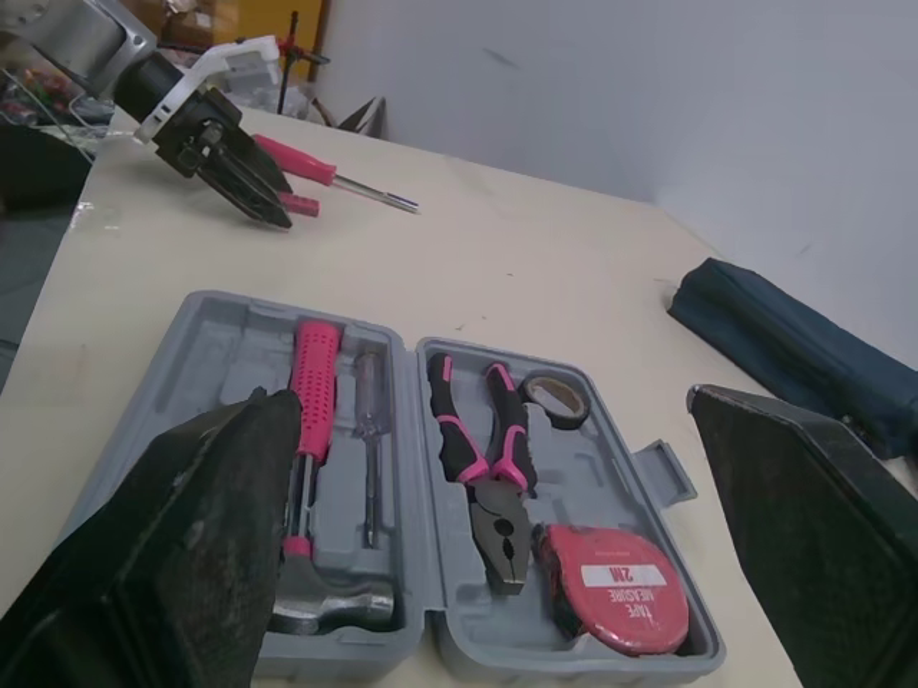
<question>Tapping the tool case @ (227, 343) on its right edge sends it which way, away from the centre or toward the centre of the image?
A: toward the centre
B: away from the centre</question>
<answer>B</answer>
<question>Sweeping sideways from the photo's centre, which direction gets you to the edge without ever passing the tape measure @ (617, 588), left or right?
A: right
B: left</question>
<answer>B</answer>
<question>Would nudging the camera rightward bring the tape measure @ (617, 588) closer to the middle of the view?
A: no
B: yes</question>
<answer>B</answer>
